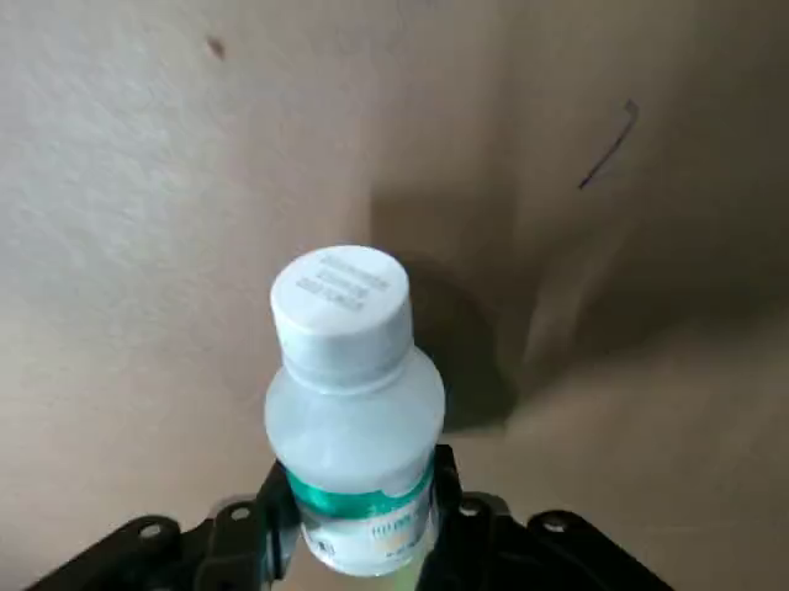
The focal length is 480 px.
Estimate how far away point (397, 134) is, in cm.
10.4
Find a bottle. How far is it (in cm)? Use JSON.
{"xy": [354, 399], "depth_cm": 10.1}
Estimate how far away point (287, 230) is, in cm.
12.2
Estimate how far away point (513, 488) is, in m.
0.20
